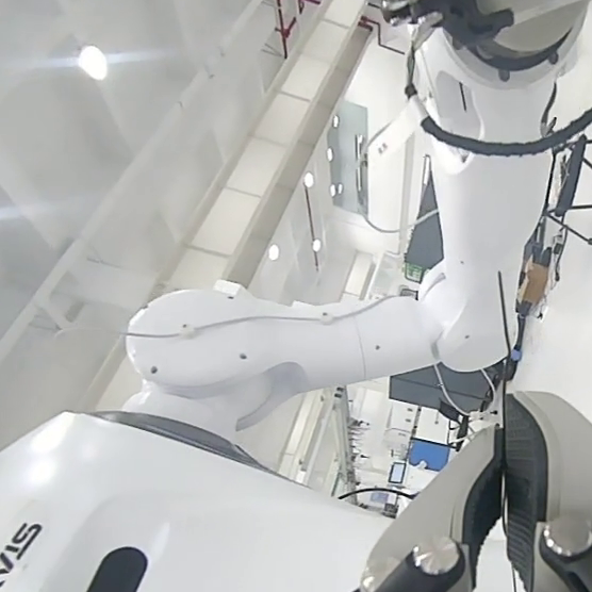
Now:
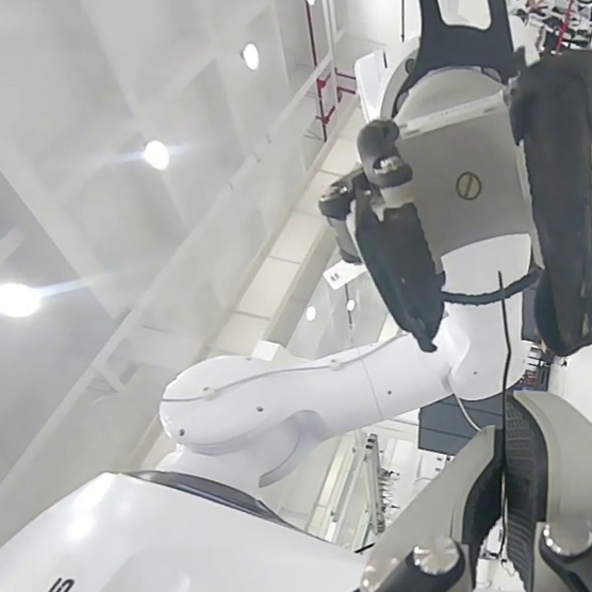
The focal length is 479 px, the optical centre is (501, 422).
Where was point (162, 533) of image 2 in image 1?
[135, 478]
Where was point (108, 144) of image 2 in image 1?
[35, 46]
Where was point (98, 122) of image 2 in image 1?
[24, 20]
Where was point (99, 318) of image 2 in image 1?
[37, 249]
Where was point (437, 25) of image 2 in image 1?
moved
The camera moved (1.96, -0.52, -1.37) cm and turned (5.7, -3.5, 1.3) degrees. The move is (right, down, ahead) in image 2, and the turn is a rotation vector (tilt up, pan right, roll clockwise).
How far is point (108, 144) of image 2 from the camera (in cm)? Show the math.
Same point in image 1: (35, 46)
Lens distortion: too large to triangulate
Depth by eye: about 478.9 cm
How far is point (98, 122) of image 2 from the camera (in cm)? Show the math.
Same point in image 1: (24, 20)
Lens distortion: too large to triangulate
Depth by eye: about 465.0 cm
